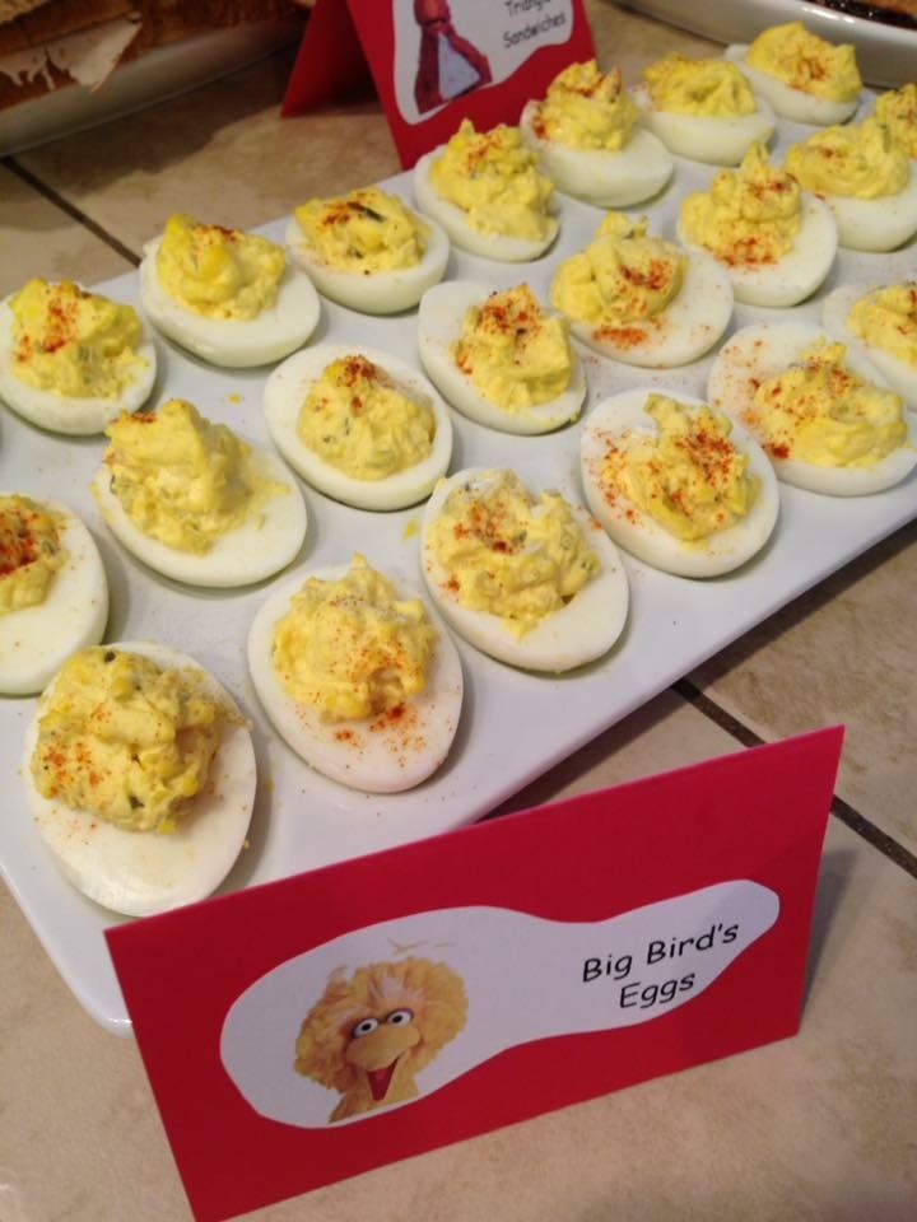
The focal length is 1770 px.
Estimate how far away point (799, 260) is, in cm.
48.7
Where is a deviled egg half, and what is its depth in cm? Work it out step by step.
Pixel: (139, 777)
Edge pixels: (113, 644), (162, 912)
Size in the image = sqrt((162 - 113)^2 + (912 - 644)^2) = 272 px
Physical size: about 5.3 cm
Depth = focal length * physical size / size in the image = 1770 * 5.3 / 272 = 34.5 cm
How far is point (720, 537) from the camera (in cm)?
41.5
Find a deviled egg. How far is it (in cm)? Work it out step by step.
Pixel: (358, 677)
Edge pixels: (289, 583), (427, 777)
Size in the image = sqrt((427 - 289)^2 + (777 - 583)^2) = 238 px
Physical size: about 4.9 cm
Depth = focal length * physical size / size in the image = 1770 * 4.9 / 238 = 36.4 cm
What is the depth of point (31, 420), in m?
0.422
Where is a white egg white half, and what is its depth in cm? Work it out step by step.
Pixel: (145, 852)
Edge pixels: (77, 887), (250, 740)
Size in the image = sqrt((250 - 77)^2 + (887 - 740)^2) = 227 px
Physical size: about 4.5 cm
Depth = focal length * physical size / size in the image = 1770 * 4.5 / 227 = 35.1 cm
